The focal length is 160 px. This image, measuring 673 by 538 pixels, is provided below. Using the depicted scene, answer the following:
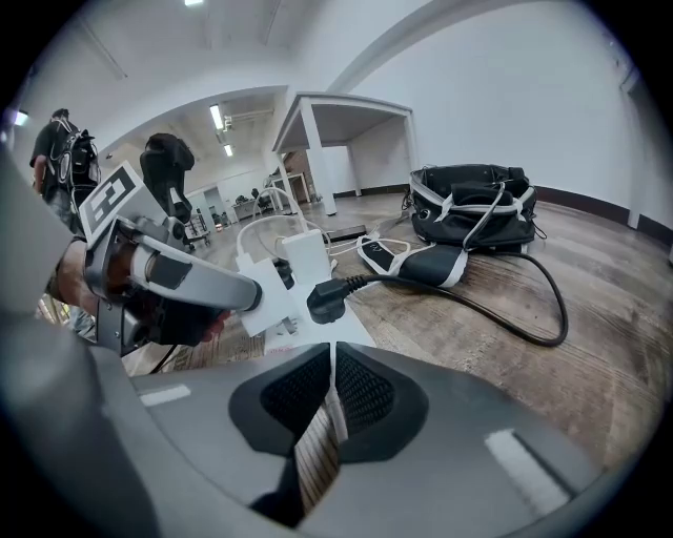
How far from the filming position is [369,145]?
1540mm

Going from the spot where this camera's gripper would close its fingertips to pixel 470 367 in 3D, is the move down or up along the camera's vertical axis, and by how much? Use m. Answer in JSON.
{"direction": "down", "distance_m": 0.031}

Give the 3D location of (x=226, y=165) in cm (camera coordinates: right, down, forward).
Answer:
(-412.7, -378.5, 466.4)

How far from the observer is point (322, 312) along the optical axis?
148 mm

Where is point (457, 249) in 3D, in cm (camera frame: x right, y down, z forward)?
(20.4, -2.8, 22.8)

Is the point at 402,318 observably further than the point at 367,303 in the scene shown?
No

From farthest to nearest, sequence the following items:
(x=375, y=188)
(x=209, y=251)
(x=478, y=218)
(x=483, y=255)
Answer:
1. (x=375, y=188)
2. (x=209, y=251)
3. (x=483, y=255)
4. (x=478, y=218)

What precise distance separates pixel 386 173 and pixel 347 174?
0.78 m

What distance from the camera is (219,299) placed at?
0.296 feet

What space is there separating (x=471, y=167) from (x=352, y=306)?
2.100 feet

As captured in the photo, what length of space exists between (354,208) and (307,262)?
93.1cm

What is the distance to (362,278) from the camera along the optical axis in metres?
0.16

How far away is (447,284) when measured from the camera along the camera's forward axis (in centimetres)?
15.9

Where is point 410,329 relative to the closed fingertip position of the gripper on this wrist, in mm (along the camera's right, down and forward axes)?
(83, 12, 41)

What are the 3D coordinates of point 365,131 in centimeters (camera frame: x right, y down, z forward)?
(32.4, -149.9, 144.4)

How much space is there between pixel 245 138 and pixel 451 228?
24.230ft

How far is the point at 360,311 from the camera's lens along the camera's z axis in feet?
0.62

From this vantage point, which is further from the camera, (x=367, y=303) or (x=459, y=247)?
(x=459, y=247)

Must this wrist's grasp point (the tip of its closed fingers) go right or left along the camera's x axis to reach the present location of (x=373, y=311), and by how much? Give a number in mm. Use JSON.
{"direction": "right", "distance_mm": 52}

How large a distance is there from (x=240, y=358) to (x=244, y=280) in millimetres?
116

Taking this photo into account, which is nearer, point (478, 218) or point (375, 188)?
point (478, 218)

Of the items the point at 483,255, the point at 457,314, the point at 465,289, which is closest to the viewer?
the point at 457,314

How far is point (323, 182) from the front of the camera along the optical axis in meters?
0.89

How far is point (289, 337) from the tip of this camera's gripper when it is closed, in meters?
0.06

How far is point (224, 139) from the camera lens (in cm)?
379.7

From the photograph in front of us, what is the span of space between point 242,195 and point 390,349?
22.964 feet

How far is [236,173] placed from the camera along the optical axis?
493.1cm
